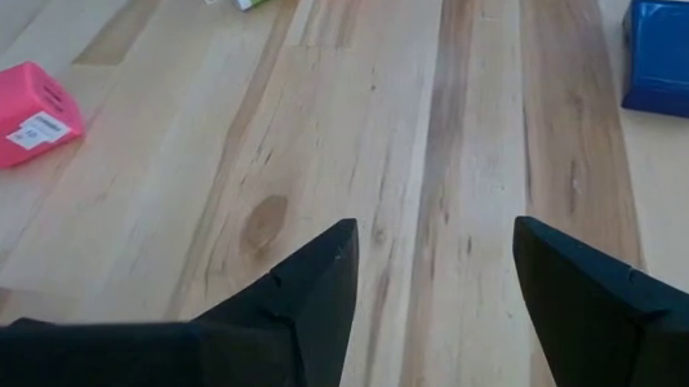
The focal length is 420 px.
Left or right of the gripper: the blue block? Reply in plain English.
Right, as far as I can tell.
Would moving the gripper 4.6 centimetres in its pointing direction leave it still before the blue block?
Yes.
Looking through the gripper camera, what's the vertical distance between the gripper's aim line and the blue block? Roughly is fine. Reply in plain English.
3 centimetres up.
